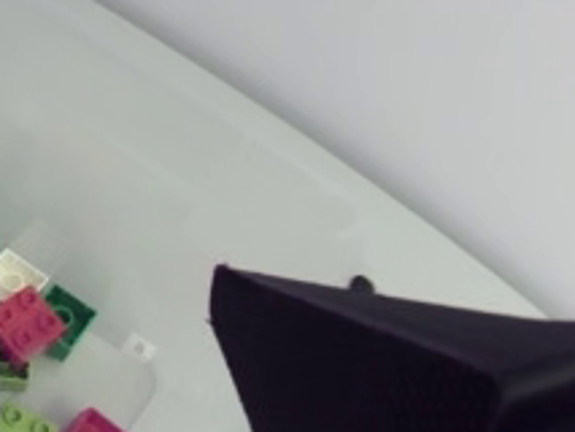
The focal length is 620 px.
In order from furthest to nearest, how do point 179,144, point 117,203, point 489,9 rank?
1. point 489,9
2. point 117,203
3. point 179,144

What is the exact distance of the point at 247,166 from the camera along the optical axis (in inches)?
10.13

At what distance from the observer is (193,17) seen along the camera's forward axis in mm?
532

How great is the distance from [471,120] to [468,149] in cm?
3.0

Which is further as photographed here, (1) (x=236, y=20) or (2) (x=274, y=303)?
(1) (x=236, y=20)

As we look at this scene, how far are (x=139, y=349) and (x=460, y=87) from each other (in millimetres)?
329

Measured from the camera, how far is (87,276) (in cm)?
32.7

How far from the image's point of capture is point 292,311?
0.287 ft

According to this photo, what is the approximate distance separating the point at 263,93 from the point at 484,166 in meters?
0.22

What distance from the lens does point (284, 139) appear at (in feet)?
1.78

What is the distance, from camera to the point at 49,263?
0.33 meters

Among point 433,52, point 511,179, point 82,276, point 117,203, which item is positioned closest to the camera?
point 117,203

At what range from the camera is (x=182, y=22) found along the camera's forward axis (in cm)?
53.8

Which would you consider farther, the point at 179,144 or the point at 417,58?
the point at 417,58

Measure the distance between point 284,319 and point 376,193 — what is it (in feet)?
1.57

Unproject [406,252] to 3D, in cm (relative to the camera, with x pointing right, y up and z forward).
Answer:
(10.6, -3.3, 53.4)

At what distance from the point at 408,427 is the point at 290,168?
7.62 inches

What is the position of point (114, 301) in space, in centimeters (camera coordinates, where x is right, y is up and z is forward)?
(-9.4, -4.8, 33.2)

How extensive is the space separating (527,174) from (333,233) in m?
0.34

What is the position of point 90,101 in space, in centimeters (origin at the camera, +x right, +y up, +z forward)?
(-8.7, 5.1, 25.8)

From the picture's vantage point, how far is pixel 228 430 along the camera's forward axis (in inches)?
14.36

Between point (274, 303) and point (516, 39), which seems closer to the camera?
point (274, 303)

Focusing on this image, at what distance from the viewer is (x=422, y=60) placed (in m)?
0.49
